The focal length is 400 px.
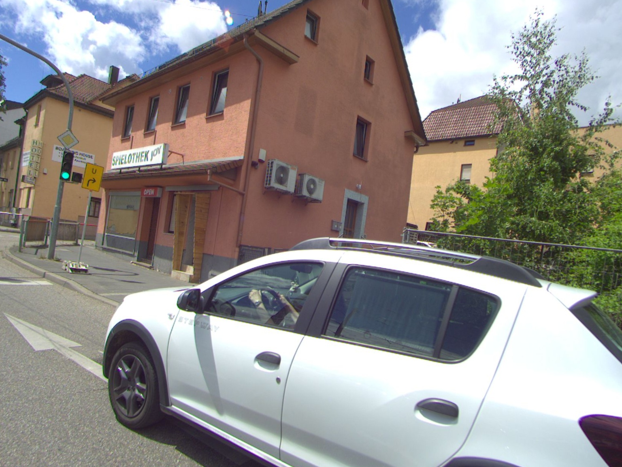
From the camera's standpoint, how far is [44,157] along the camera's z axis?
25180 mm

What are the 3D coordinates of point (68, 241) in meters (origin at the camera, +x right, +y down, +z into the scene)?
(-10.79, 0.34, 17.55)

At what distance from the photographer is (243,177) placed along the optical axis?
10.6 metres

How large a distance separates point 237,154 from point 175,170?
6.50 feet

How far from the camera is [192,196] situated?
12.3 meters

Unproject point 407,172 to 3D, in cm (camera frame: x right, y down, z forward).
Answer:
(403, -243, 1684)

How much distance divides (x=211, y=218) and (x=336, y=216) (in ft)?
14.1

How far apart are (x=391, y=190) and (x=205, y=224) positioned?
7.88m

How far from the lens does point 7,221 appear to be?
95.3ft

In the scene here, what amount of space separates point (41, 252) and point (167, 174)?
6.02 metres

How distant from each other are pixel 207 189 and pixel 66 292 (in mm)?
4710

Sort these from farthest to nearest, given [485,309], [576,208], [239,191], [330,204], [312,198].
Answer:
1. [330,204]
2. [312,198]
3. [239,191]
4. [576,208]
5. [485,309]

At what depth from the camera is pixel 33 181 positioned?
2459 centimetres

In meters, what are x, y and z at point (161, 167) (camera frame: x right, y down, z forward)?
(-5.14, -2.19, 13.69)

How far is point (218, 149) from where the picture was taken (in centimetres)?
1159

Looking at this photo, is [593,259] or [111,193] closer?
[593,259]

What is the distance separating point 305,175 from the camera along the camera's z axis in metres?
11.6

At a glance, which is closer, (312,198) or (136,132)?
(312,198)

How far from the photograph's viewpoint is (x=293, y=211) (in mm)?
12068

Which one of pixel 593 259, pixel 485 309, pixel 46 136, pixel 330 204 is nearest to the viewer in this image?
pixel 485 309

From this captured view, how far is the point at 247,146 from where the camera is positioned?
421 inches

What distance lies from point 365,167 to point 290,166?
4.26 m

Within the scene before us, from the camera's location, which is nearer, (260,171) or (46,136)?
(260,171)
